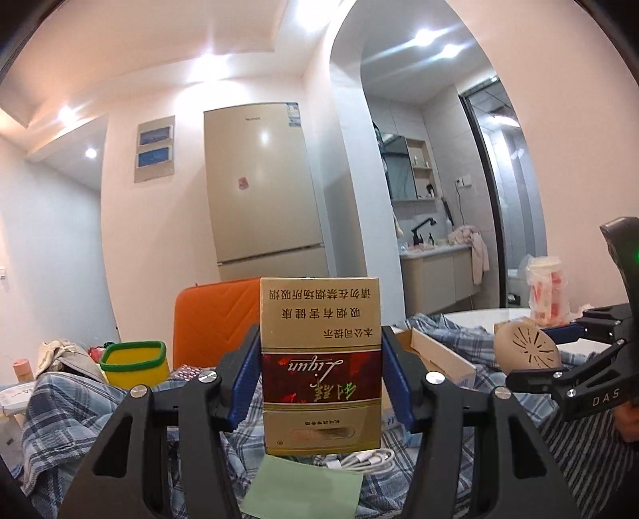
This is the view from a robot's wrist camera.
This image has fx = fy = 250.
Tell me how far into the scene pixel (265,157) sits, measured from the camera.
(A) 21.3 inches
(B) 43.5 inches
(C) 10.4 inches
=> (B) 43.5 inches
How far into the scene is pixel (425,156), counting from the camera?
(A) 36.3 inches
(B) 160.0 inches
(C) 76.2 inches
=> (C) 76.2 inches
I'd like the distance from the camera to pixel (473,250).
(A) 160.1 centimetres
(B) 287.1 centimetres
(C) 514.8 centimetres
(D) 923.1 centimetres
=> (A) 160.1 centimetres
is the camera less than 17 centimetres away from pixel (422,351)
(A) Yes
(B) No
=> (B) No
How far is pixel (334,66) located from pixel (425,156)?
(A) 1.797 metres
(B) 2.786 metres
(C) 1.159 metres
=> (C) 1.159 metres
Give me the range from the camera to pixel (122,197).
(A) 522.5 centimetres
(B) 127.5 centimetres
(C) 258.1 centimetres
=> (B) 127.5 centimetres
